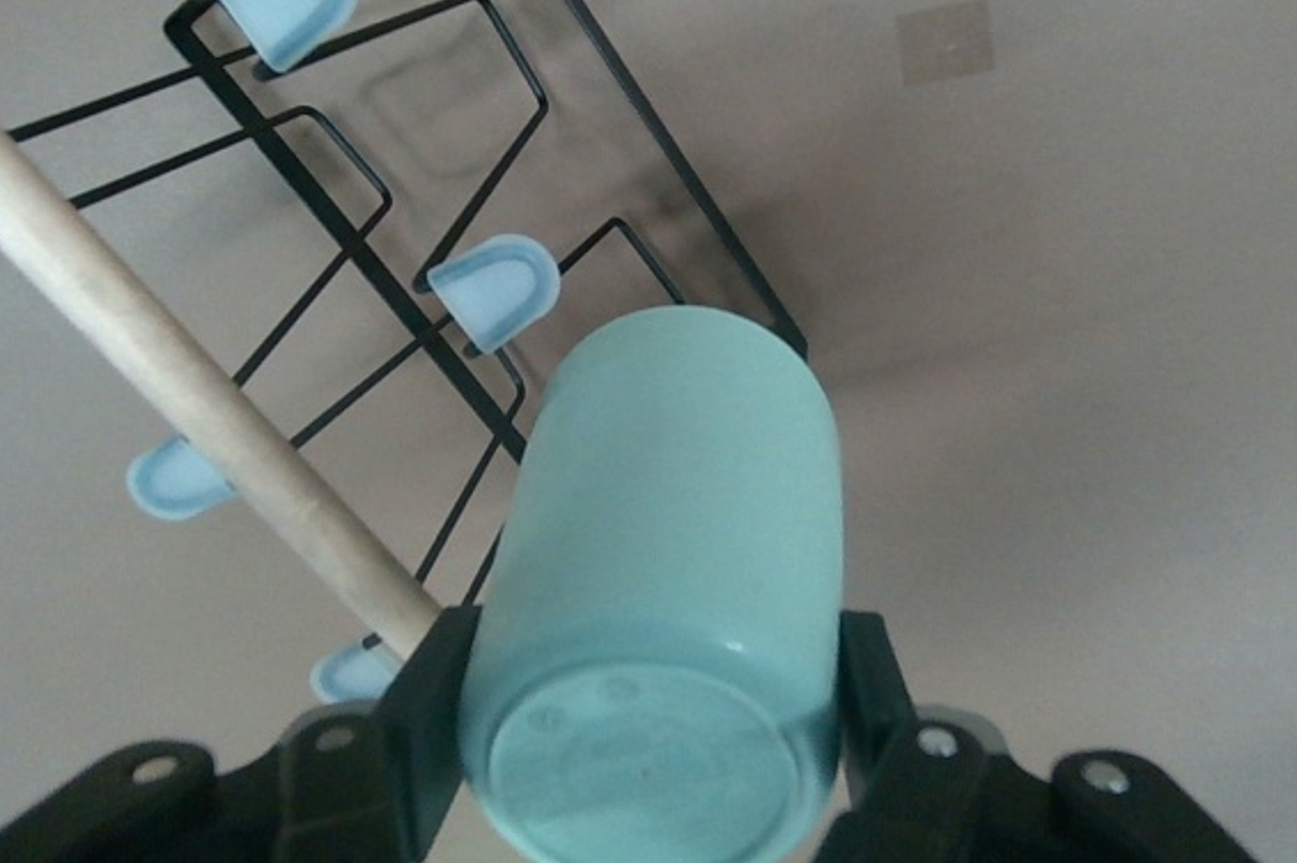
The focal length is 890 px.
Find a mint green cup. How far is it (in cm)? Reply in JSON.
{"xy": [653, 726], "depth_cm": 12.6}
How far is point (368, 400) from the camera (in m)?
0.38
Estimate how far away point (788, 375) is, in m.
0.19
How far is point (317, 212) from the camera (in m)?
0.33
